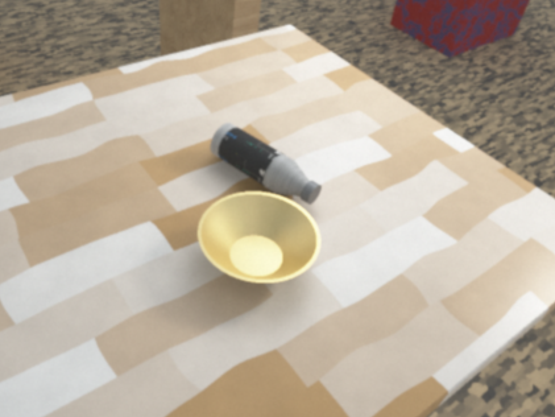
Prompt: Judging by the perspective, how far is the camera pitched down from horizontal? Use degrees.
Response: 44°

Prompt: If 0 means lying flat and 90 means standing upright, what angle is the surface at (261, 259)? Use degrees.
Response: 0°

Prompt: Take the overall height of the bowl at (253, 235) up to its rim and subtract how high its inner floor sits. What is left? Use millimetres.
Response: 39mm

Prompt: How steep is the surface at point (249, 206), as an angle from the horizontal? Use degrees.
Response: 48°

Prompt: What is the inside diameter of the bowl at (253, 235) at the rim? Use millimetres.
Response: 137mm

